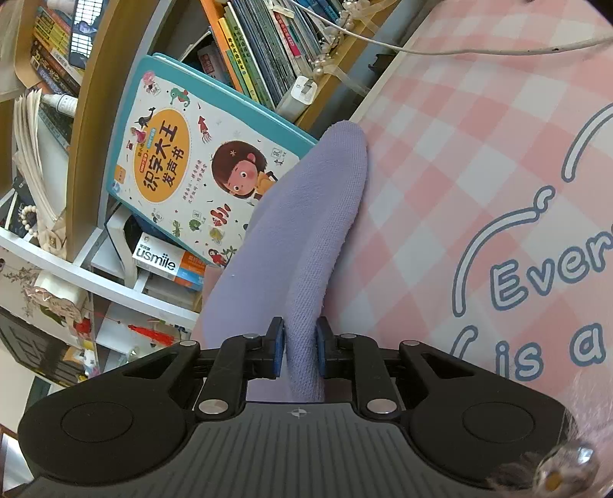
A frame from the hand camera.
**Question:** I'm trying to figure out how much farther back the spot at (331, 174) is than the spot at (396, 292). Any idea (mm)?
**Answer:** 45 millimetres

**Question:** farther from camera: the spot at (312, 466) or the usmile box located at (169, 264)?
**Answer:** the usmile box located at (169, 264)

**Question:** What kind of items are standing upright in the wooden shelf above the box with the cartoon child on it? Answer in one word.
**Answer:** Books

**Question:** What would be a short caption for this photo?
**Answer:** Gripper holding a lavender cloth

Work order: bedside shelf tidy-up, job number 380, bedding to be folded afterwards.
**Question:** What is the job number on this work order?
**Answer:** The job number is 380.

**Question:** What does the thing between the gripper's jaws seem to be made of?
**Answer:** Soft knitted fabric

**Question:** How much is the distance from the spot at (290, 332) to the usmile box located at (169, 264) (mm)?
**Answer:** 421 millimetres

